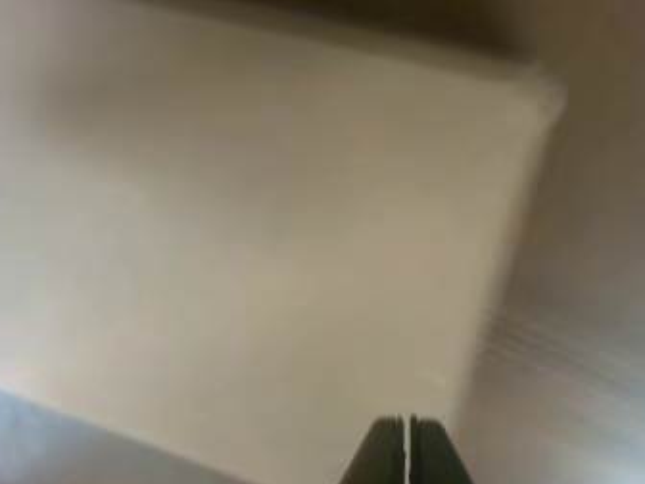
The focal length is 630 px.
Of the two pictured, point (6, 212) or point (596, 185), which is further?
point (596, 185)

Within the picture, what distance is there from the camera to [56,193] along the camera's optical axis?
199mm

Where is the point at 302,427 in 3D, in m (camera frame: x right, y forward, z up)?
(-0.005, 0.184, -0.053)

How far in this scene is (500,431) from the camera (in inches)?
10.93

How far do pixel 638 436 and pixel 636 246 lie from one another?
8.5 cm

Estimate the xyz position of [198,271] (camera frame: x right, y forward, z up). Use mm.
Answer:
(-35, 186, -8)

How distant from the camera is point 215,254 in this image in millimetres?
183

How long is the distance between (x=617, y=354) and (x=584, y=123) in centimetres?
9.9

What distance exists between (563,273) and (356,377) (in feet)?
0.406

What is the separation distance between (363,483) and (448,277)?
96 millimetres

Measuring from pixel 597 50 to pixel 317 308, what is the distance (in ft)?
0.510

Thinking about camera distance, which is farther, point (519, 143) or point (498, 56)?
point (498, 56)

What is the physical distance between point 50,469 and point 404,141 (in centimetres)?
31.0

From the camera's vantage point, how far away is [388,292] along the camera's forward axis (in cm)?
16.8

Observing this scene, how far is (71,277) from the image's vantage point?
0.202 metres

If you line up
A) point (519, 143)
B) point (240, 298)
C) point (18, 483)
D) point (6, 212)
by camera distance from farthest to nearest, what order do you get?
point (18, 483)
point (6, 212)
point (240, 298)
point (519, 143)

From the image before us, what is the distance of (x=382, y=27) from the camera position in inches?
10.20

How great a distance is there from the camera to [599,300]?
0.251 metres

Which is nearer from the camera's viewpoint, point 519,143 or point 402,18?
point 519,143

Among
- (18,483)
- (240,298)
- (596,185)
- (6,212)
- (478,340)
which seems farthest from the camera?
(18,483)

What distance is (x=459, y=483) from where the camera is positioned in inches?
2.81

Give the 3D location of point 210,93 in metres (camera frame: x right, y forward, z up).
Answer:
(-0.030, 0.177, 0.041)

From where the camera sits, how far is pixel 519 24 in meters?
0.240
